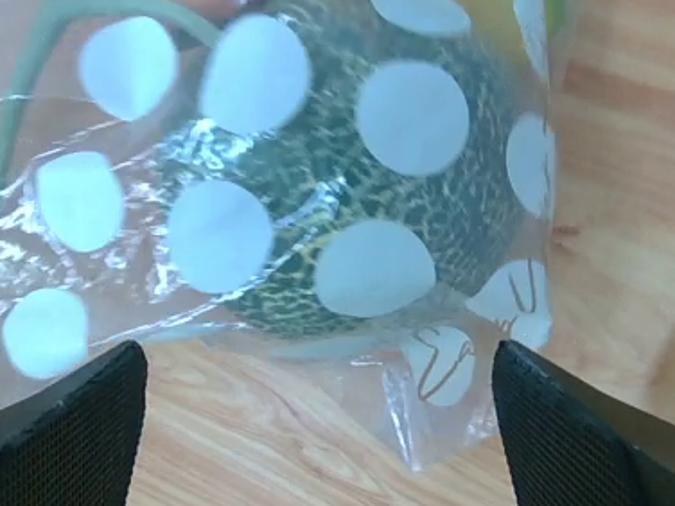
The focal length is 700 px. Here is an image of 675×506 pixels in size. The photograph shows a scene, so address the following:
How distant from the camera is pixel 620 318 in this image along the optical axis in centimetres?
27.9

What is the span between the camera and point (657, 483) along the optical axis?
79 millimetres

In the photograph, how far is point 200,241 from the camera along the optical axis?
175 mm

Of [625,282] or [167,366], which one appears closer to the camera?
[625,282]

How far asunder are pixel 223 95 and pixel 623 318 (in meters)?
0.19

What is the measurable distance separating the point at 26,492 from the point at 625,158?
0.848ft

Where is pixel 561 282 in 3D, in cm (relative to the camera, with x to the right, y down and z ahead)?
(9.1, 1.2, 28.5)

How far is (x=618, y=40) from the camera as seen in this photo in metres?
0.29

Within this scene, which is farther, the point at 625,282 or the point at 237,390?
the point at 237,390

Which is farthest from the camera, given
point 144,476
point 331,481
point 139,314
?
point 144,476

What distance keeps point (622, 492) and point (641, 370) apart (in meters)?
0.21

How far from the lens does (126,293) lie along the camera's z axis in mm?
180

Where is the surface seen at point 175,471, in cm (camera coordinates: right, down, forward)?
(-7.7, 10.3, 32.3)

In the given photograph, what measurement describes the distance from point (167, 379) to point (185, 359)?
0.52 inches

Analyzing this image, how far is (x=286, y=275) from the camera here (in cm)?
17.8

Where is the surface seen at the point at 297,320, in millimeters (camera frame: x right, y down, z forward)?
(-11, 18, 184)

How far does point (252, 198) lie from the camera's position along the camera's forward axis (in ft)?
0.57

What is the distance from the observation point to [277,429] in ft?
1.02

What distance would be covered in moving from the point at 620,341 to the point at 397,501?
114mm

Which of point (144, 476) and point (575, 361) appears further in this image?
point (144, 476)

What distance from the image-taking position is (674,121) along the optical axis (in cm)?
27.9

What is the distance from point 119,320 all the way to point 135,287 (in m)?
0.01

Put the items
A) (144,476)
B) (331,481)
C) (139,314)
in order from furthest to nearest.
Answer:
(144,476) → (331,481) → (139,314)
